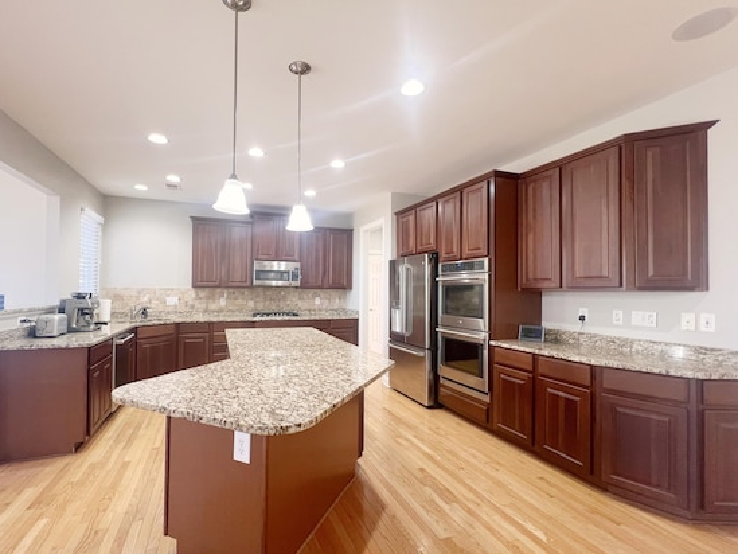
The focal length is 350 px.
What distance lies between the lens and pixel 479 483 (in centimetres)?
237

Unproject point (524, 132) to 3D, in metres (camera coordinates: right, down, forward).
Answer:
(1.29, -1.20, 3.04)

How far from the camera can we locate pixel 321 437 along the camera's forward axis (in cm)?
189

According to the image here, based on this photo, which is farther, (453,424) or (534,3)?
(453,424)

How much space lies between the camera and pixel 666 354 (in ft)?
8.15

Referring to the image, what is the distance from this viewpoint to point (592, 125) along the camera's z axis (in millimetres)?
2973

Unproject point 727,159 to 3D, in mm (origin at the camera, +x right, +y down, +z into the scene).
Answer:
(2179, -711, 2302)

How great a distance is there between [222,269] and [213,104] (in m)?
3.04

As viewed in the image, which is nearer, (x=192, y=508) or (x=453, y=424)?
(x=192, y=508)

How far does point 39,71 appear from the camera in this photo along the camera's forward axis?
2.00m

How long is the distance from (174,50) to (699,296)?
11.6 feet

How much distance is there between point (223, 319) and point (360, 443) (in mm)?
2998

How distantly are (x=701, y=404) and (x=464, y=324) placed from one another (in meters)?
1.69

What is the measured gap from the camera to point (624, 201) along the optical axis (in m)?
2.52

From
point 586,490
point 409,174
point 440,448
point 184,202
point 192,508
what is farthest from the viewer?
point 184,202

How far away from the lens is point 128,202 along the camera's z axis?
4808 millimetres

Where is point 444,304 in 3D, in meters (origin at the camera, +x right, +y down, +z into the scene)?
(0.79, 0.30, 3.76)

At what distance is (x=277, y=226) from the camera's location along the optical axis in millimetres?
5309

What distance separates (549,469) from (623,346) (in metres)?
1.08

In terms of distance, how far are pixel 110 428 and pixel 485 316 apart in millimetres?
3641

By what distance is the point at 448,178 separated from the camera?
428cm

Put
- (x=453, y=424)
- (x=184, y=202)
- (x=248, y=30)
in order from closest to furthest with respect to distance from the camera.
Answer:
(x=248, y=30) < (x=453, y=424) < (x=184, y=202)

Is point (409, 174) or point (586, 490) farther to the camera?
point (409, 174)
